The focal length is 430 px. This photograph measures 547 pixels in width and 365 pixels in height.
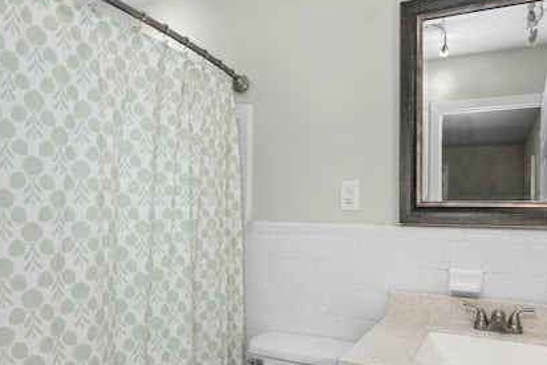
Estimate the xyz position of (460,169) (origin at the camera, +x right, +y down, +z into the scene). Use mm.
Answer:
(721, -50, 1589)

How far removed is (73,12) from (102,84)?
8.2 inches

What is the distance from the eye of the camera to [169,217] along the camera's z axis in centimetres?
163

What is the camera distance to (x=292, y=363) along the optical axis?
161cm

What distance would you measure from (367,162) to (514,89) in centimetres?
62

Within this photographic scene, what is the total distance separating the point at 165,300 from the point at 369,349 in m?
0.77

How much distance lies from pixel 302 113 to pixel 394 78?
0.44 meters

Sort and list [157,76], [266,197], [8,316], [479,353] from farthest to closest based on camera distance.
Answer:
[266,197], [157,76], [479,353], [8,316]

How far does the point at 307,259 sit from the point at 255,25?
3.75 ft

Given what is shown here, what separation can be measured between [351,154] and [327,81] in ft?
1.13

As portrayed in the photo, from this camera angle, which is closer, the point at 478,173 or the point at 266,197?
the point at 478,173

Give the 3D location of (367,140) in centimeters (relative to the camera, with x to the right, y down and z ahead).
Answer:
(40, -18, 179)

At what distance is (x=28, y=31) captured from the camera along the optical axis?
122 centimetres

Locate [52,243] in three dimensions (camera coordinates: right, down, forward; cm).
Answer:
(-61, 17, 125)

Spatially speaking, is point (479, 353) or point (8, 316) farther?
point (479, 353)

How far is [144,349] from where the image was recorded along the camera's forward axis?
1513mm

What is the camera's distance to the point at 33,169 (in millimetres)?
1219

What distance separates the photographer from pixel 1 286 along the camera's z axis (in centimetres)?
114

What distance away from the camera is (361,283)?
1756 millimetres

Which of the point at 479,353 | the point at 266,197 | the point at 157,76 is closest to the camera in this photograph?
the point at 479,353

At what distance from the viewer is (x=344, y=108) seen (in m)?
1.85

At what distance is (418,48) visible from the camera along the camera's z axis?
5.53 ft

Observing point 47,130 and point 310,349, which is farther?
point 310,349
